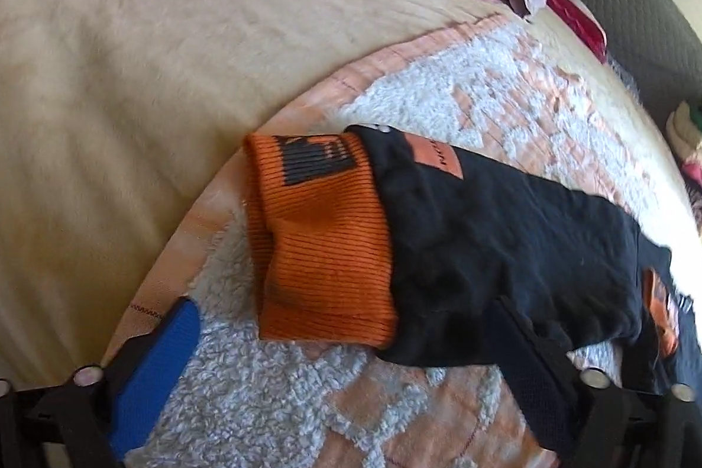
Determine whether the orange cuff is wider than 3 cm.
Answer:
Yes
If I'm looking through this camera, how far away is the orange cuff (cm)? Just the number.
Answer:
11.9
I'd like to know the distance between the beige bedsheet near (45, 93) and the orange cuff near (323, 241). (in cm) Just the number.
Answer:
13.7
